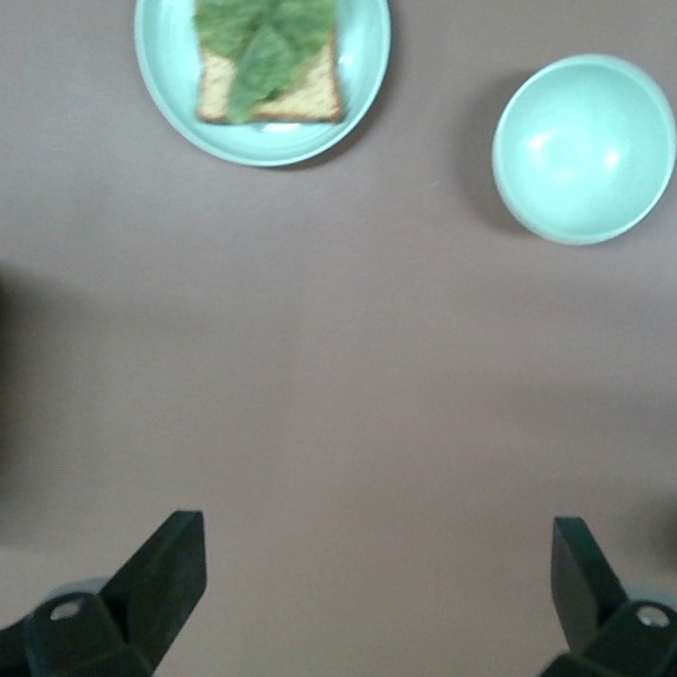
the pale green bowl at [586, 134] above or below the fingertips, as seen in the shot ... above
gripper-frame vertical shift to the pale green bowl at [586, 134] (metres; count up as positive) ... 0.19
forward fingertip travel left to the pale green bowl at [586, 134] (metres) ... 0.34
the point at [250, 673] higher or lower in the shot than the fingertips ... lower
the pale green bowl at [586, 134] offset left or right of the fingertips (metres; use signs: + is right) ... 0.15
